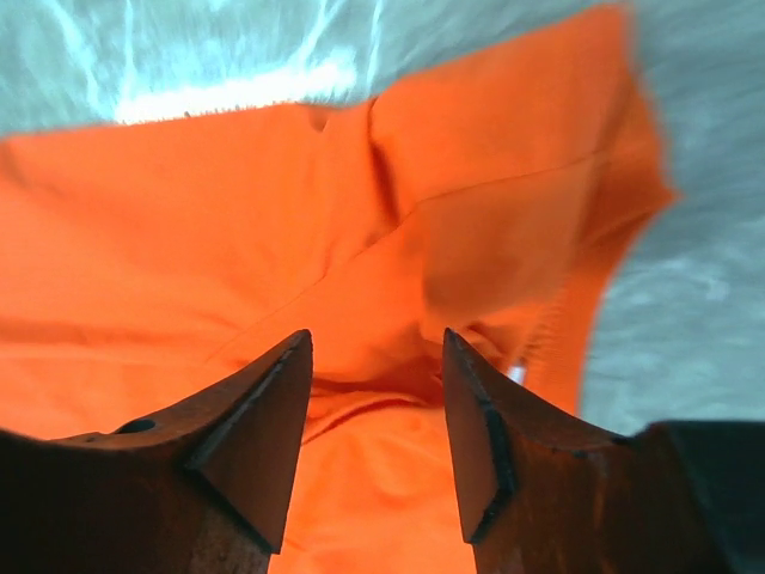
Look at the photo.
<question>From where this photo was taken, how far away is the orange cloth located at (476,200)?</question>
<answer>Depth: 0.159 m.</answer>
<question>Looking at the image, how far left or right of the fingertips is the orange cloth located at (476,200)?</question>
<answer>Something like 0.034 m right.</answer>
